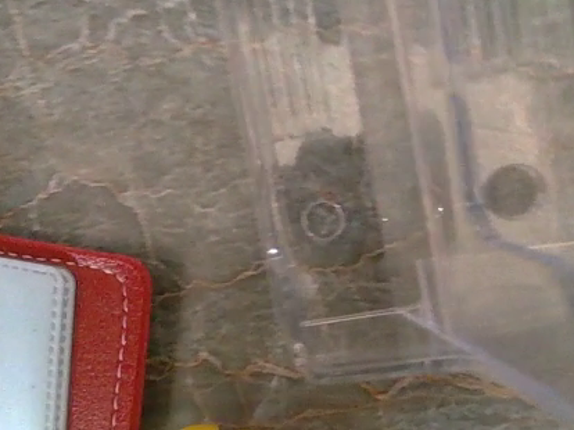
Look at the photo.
The z-distance from the camera to the surface at x=203, y=46 is 9.8 centimeters.
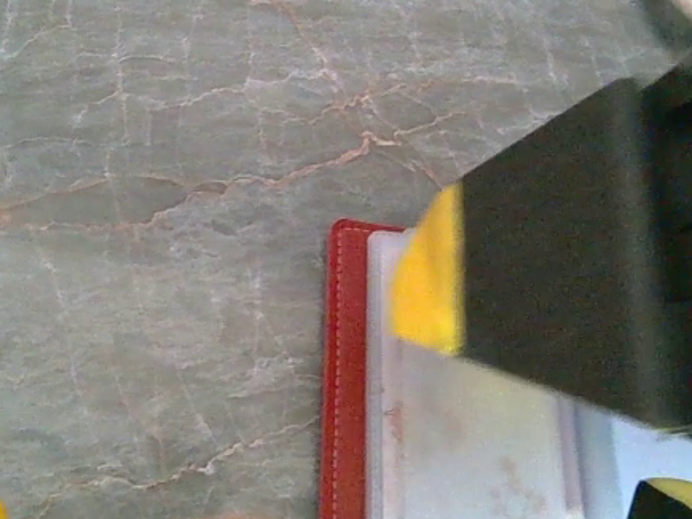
The z-distance from the camera to the surface at x=649, y=400 is 9.7 centimeters.
